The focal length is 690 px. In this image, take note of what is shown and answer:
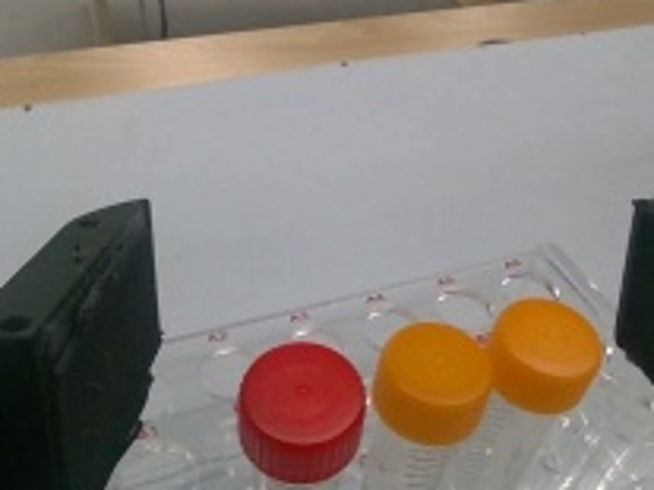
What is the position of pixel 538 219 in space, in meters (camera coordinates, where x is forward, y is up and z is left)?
(0.350, 0.013, -0.108)

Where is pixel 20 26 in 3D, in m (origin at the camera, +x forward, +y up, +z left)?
(1.902, 0.617, 0.867)

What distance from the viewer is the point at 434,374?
12.1 cm

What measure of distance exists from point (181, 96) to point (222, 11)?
5.756 feet

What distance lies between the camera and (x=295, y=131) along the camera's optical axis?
390 mm

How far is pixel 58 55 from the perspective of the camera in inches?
18.57

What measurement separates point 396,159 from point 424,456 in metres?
0.265

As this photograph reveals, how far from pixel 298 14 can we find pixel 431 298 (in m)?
2.000

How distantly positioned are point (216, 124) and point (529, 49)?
0.242 metres

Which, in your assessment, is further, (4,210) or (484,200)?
(484,200)

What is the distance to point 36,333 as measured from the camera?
0.217 feet

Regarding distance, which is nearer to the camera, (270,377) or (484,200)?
(270,377)

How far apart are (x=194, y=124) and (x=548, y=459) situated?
28.0cm

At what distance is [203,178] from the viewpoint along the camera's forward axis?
13.85 inches

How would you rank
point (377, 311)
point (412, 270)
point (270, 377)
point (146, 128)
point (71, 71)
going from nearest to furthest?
point (270, 377), point (377, 311), point (412, 270), point (146, 128), point (71, 71)

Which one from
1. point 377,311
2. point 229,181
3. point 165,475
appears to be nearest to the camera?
point 165,475

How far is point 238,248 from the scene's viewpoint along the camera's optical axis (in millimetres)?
316

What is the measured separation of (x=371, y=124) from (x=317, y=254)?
0.383 feet

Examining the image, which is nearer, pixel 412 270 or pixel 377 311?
pixel 377 311

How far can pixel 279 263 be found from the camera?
31.0 cm

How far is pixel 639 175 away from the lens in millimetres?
386

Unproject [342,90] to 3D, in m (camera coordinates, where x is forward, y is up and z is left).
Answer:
(0.427, 0.097, -0.010)

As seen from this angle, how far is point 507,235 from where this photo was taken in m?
0.338
